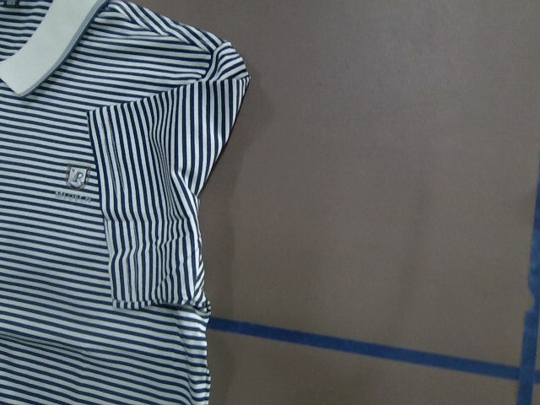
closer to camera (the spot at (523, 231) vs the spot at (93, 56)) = The spot at (523, 231)
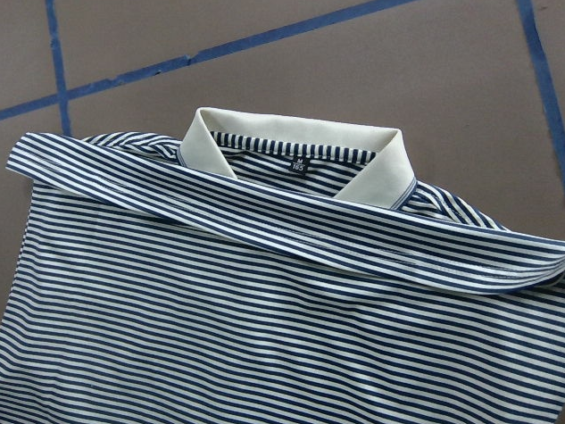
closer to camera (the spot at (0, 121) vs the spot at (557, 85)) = The spot at (557, 85)
